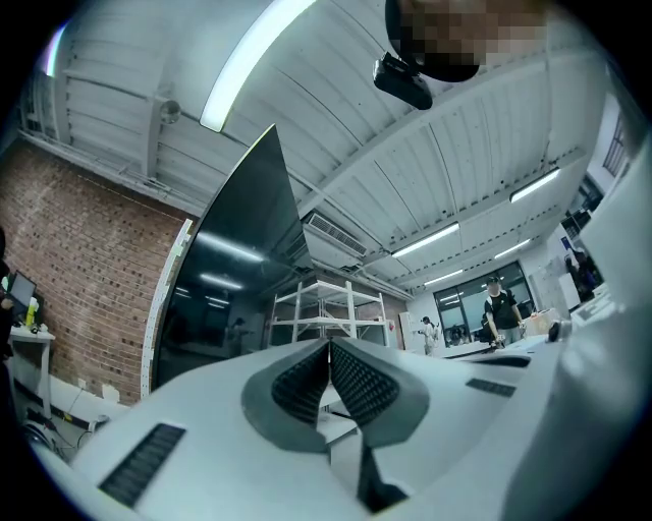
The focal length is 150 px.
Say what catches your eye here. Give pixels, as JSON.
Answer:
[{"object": "brick wall", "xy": [80, 275]}, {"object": "dark screen", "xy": [233, 295]}]

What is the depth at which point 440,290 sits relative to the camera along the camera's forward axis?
199.54 inches

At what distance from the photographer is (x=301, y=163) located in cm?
151.5

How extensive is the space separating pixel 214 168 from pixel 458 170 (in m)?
3.082

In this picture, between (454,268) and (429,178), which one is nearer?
(429,178)

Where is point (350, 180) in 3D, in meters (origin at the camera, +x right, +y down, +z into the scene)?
(0.295, -0.987, 1.758)

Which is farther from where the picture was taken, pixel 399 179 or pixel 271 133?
pixel 399 179

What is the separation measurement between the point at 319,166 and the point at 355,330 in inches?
79.79

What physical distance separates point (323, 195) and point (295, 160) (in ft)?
1.643

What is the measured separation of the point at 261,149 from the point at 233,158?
1627 millimetres

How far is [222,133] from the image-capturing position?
1097 millimetres

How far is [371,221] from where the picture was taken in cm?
239.9

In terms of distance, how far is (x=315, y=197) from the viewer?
170.3 centimetres

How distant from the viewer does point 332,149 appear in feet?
4.569

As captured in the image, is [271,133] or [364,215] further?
[364,215]

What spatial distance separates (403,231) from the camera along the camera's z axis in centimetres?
262.9

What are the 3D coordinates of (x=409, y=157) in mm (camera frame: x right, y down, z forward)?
(943, -1191, 1449)

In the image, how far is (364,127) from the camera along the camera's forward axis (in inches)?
46.88
